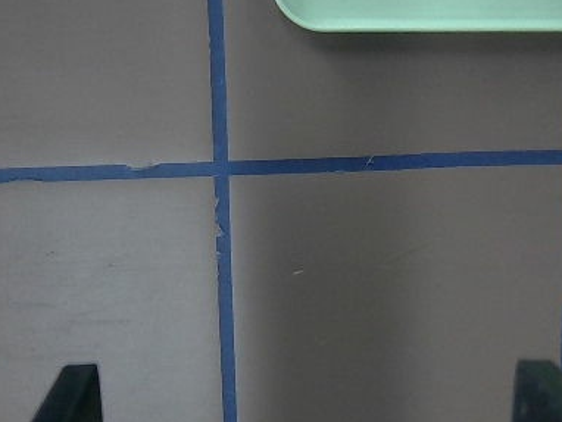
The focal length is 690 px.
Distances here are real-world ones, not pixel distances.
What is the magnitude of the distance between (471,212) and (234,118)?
0.173 m

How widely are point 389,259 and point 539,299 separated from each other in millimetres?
109

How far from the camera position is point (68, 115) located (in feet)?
1.483

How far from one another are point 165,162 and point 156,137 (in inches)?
0.69

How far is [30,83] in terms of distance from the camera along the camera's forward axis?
0.448 m

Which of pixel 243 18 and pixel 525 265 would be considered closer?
pixel 243 18

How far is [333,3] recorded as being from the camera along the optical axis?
44.5 cm

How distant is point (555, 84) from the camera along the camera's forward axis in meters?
0.460

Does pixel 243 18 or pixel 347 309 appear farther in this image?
pixel 347 309

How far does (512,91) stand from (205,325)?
0.854 ft

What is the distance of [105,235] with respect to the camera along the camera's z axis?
46.5cm

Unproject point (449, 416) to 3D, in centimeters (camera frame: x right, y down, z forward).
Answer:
(12.0, 14.7, 49.6)

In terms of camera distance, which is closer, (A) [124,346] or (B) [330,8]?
(B) [330,8]

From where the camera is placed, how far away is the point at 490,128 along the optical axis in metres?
0.464

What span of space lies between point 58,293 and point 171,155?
0.125 m

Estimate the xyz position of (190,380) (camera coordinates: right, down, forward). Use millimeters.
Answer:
(-64, 120, 485)

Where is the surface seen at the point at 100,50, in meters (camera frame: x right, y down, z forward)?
(-0.118, -0.105, 0.446)

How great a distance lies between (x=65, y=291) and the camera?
471 millimetres

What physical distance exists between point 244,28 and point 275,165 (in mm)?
91

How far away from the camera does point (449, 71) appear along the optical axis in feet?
1.497

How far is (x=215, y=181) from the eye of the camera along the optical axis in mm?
463
